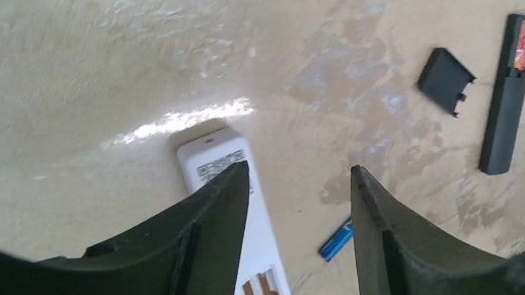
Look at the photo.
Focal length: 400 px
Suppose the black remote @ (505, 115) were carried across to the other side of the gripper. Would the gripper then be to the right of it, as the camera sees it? Yes
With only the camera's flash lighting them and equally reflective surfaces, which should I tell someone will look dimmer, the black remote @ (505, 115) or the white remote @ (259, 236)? The black remote
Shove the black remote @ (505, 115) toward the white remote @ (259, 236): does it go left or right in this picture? Left
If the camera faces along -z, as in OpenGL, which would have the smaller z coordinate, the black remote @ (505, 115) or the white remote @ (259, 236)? The black remote
